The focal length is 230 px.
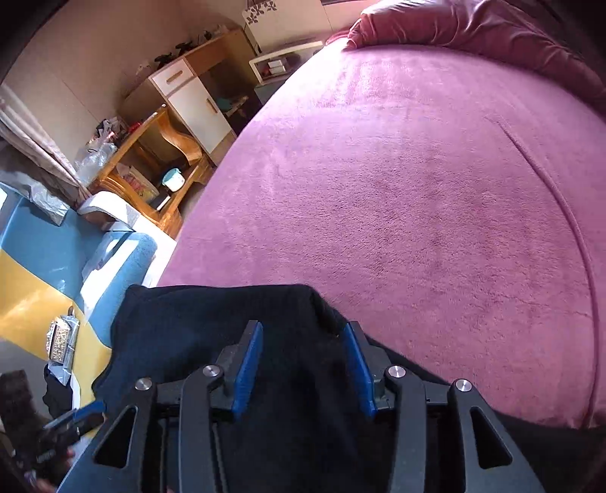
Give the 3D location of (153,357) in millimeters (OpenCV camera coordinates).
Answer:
(-158, 100, 202)

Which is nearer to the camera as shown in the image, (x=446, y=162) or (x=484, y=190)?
(x=484, y=190)

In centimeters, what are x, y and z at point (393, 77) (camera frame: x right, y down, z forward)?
(19.2, -38.4, 33.5)

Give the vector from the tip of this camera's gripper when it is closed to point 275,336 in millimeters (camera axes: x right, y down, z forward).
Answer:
(-18, 13, 27)

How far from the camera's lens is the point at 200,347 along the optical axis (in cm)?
18.3

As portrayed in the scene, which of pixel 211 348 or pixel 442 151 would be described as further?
pixel 442 151

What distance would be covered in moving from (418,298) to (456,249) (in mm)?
56

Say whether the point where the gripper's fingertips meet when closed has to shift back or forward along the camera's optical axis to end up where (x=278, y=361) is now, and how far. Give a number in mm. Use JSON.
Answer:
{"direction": "forward", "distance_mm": 23}

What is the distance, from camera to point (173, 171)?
3.215 feet

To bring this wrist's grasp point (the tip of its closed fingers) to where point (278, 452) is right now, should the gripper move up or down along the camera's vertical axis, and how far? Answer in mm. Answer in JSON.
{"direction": "down", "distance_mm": 100}

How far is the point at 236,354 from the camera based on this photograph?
0.289ft

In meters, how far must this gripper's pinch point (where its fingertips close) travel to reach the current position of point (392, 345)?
0.07

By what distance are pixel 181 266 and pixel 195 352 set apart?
14.6 cm

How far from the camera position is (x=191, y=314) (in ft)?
0.67

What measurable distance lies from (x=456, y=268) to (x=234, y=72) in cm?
212.6

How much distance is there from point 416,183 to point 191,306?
9.93 inches

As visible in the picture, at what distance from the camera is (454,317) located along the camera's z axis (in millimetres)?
141

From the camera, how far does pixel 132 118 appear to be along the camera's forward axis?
93.2 centimetres

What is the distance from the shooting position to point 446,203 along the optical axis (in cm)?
18.2

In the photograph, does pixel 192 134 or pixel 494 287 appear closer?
pixel 494 287

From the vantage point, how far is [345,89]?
1.159 ft

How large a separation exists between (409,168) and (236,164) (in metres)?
0.27

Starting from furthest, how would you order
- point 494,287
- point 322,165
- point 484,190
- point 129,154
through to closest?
point 129,154 → point 322,165 → point 484,190 → point 494,287

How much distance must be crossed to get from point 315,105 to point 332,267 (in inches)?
13.05

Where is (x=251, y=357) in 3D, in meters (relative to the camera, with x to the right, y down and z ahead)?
(-0.020, 0.039, 0.091)

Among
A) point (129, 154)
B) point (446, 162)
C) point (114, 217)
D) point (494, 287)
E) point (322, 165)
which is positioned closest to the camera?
point (494, 287)

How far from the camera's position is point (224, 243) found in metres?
0.27
